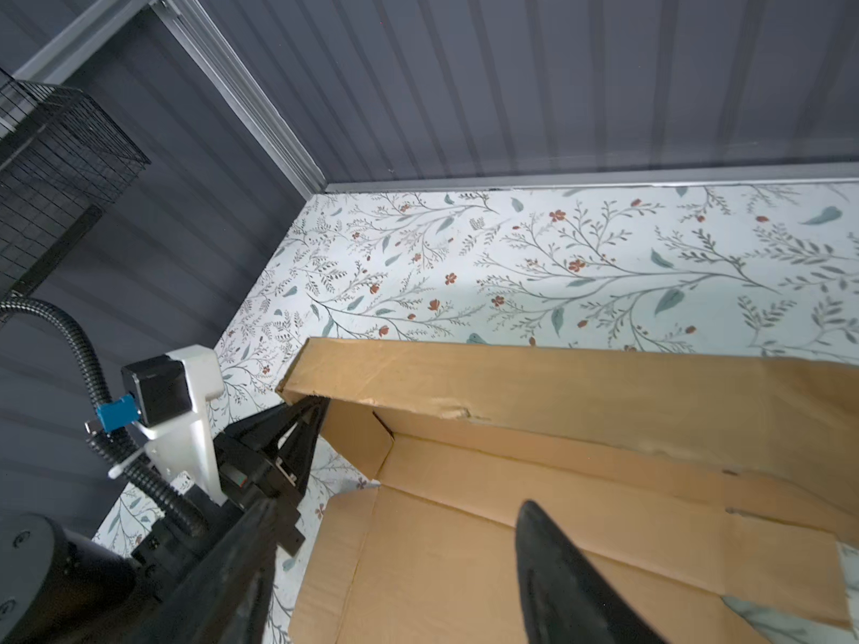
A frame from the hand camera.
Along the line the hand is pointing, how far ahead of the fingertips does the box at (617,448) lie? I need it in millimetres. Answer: about 55 mm
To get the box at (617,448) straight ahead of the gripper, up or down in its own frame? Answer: down
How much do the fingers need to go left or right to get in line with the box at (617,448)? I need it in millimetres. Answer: right: 99 mm
